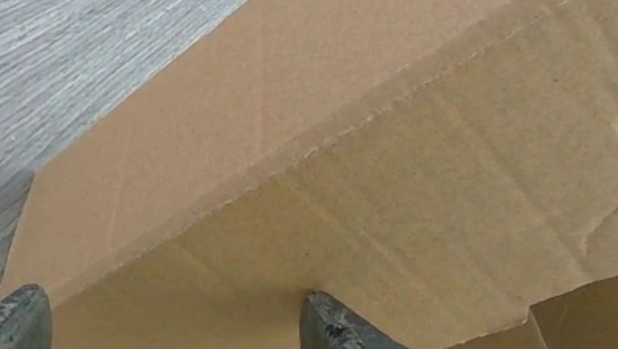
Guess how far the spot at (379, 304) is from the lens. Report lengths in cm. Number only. 14.9
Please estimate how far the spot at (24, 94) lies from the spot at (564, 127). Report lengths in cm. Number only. 17.5
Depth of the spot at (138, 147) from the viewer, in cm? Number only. 16.9
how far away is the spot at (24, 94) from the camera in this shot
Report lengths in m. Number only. 0.224
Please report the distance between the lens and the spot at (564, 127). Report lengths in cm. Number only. 12.1
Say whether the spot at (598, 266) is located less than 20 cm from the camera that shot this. Yes
